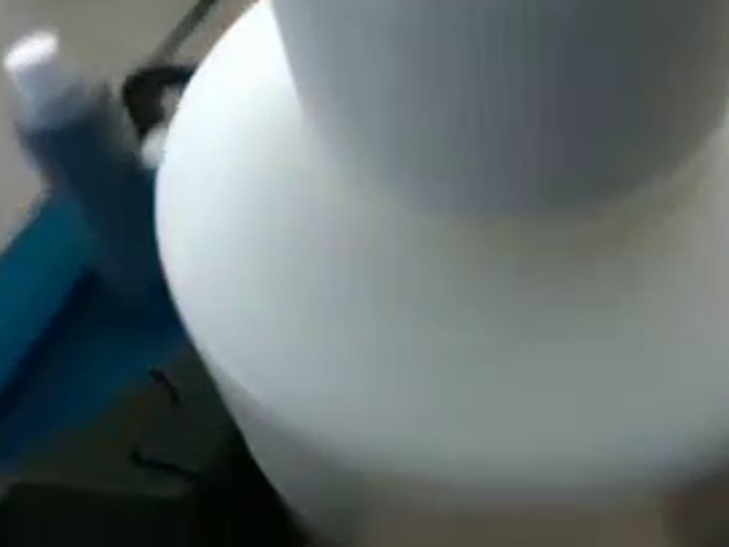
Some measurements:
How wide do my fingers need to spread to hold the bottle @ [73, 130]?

4.6 centimetres

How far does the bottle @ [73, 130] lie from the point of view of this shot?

40.5 centimetres

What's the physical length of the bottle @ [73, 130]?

16.4 centimetres

